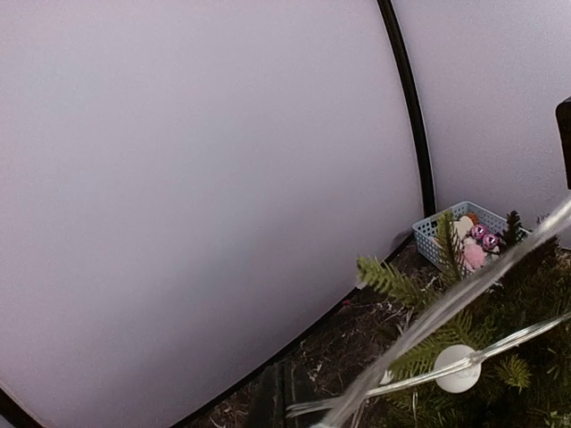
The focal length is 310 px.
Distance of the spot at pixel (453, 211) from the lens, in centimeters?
Looks like 77.6 cm.
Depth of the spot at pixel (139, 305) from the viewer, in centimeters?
Looks like 47.2 cm.
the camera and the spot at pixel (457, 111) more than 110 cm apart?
no
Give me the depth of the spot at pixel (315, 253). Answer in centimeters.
I'd say 68.2 cm.
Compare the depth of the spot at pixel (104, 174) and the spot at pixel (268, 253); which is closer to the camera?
The spot at pixel (104, 174) is nearer.
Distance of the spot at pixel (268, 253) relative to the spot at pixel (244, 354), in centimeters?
The distance is about 22.8 cm.
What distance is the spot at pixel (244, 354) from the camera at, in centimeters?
It's roughly 61.0 cm from the lens.
